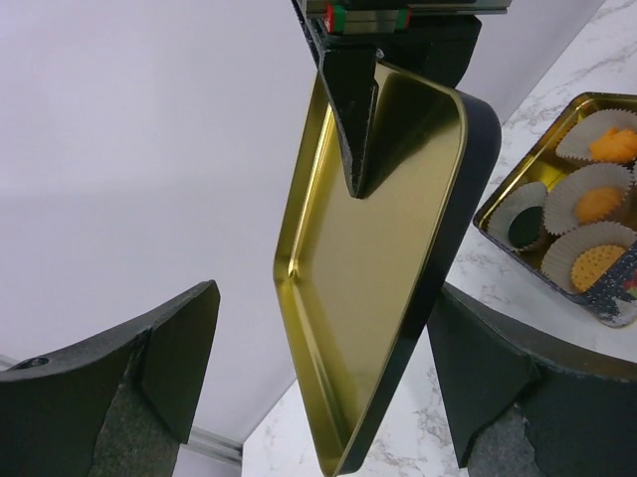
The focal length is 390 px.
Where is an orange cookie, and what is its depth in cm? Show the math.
Location: (595, 260)
Opposite edges: (572, 284), (611, 244)
Apparent span = √((611 - 572)² + (284 - 244)²) = 56 px
True span ≈ 4.4 cm
Distance = focal length · true span / apparent span = 390 · 4.4 / 56 = 30.6 cm
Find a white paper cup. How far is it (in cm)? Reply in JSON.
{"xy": [528, 196], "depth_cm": 41.8}
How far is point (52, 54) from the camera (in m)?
0.472
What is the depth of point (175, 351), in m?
0.105
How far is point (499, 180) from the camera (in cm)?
51.4
